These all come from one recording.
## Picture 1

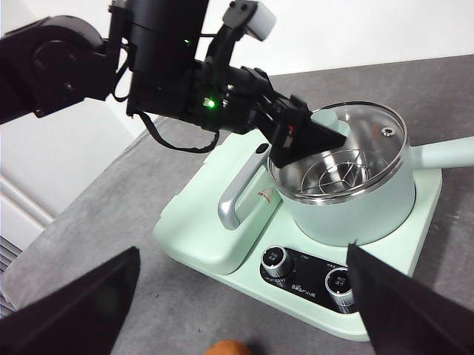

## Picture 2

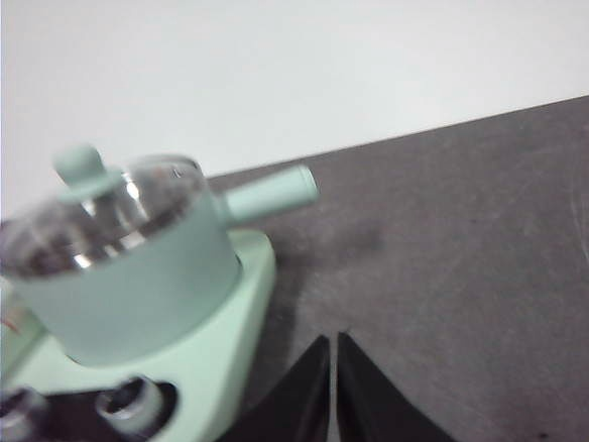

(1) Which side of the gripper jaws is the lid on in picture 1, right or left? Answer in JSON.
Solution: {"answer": "right"}
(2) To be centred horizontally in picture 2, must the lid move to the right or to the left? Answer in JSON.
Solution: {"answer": "right"}
